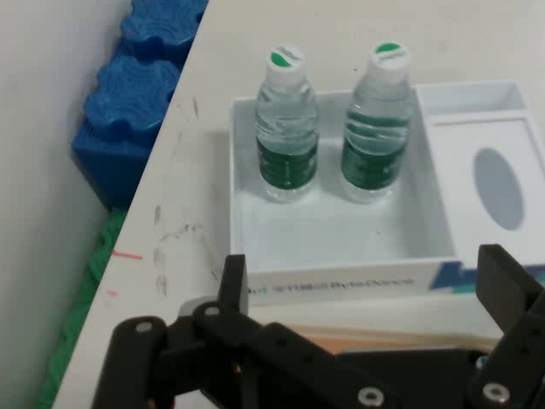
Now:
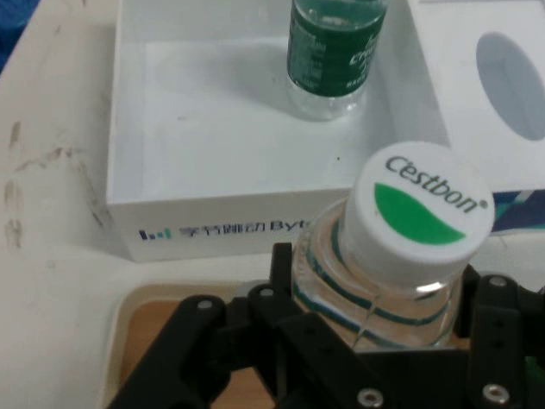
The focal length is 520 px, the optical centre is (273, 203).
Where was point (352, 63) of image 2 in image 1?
[385, 171]
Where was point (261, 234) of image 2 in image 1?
[325, 290]
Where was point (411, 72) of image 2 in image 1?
[428, 175]
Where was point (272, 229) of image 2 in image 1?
[332, 287]
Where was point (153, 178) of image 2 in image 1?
[250, 246]
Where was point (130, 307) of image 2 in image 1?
hidden
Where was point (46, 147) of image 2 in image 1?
[178, 224]
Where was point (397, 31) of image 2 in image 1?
[419, 143]
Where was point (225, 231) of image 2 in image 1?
[301, 289]
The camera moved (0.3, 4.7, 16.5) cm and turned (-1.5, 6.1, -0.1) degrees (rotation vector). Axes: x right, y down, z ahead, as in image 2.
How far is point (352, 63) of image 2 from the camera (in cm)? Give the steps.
Match in image 1: (385, 171)
Lens distortion: small
Without the rotation = (385, 171) rotated by (1.5, -6.1, 0.1) degrees = (328, 158)
Parallax in y = 158 - 63 = 95 px
Pixels from centre = 158 - 203 = -45 px
Depth = (focal length · move down - pixels from centre · move ahead) / parallax = (520 · 4.7 - (-45) · 16.5) / 95 = (2444 - (-742.5)) / 95 = 3186.5 / 95 = 33.5 cm
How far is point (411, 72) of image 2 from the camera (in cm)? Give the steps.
Match in image 1: (428, 175)
Lens distortion: small
Without the rotation = (428, 175) rotated by (1.5, -6.1, 0.1) degrees = (370, 162)
Parallax in y = 162 - 72 = 90 px
Pixels from centre = 162 - 203 = -41 px
Depth = (focal length · move down - pixels from centre · move ahead) / parallax = (520 · 4.7 - (-41) · 16.5) / 90 = (2444 - (-676.5)) / 90 = 3120.5 / 90 = 34.7 cm
